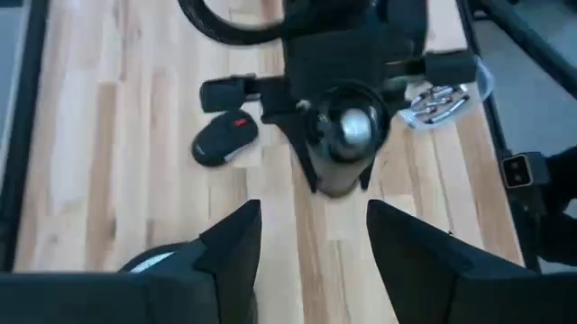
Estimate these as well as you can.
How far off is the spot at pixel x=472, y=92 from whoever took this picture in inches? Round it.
19 inches.
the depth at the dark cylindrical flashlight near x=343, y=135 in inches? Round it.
6 inches.
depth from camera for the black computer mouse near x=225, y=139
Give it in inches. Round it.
17 inches.
